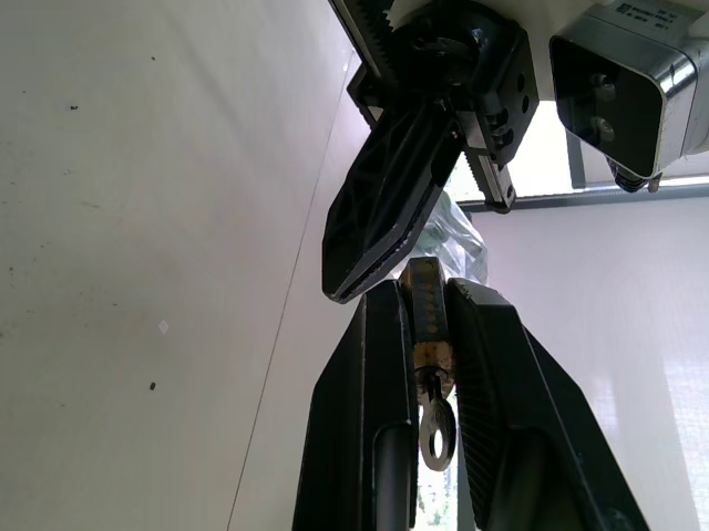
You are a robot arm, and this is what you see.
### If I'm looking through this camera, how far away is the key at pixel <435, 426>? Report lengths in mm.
81mm

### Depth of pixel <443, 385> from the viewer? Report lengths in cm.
8.4cm

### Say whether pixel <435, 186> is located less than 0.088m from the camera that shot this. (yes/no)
no

